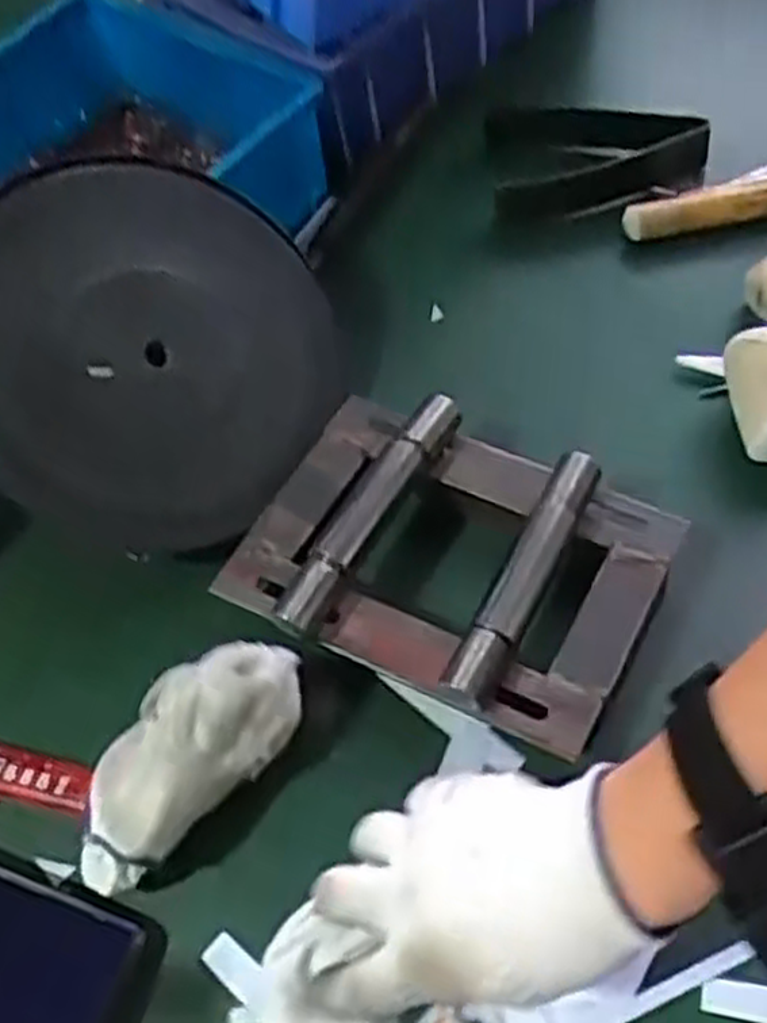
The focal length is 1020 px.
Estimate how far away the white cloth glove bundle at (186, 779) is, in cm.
44.1
